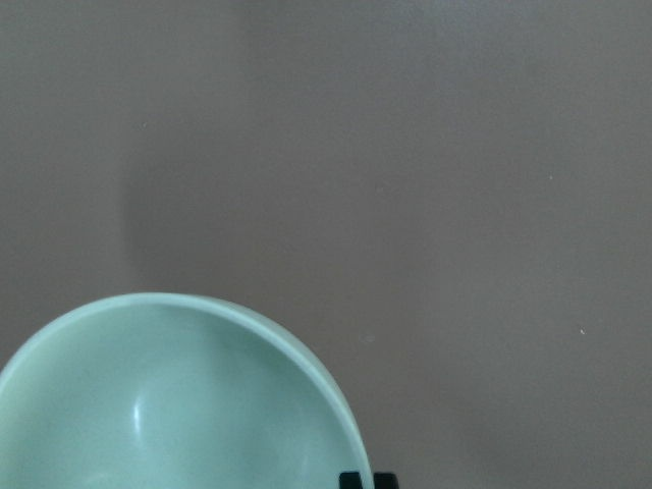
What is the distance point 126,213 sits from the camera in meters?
0.314

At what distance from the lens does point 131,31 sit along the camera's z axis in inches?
12.05

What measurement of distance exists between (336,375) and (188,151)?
0.564 ft

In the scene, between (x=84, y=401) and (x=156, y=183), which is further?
(x=156, y=183)

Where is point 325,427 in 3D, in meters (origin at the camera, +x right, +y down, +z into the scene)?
(-0.001, 0.082, 0.209)

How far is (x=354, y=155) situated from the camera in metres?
0.288

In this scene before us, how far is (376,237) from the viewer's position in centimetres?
28.9

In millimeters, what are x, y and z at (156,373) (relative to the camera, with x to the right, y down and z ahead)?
(-75, 57, 206)

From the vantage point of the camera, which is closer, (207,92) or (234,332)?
(234,332)

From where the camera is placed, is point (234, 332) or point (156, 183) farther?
point (156, 183)

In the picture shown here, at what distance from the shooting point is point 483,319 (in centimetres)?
28.1

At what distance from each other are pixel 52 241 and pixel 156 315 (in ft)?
0.564

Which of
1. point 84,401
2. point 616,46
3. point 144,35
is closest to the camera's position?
point 84,401

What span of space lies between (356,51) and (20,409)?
0.818 ft

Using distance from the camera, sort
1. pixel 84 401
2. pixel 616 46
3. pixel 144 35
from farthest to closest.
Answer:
pixel 144 35, pixel 616 46, pixel 84 401

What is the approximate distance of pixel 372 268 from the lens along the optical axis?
0.952 feet

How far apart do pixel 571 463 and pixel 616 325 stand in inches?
3.38

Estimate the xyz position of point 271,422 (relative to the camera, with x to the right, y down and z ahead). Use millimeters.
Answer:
(-25, 79, 208)

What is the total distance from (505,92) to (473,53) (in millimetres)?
29

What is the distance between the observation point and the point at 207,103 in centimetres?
30.1

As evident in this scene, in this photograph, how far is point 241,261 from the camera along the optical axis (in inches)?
11.94

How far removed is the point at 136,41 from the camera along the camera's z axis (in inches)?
12.05

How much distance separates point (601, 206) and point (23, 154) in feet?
1.219
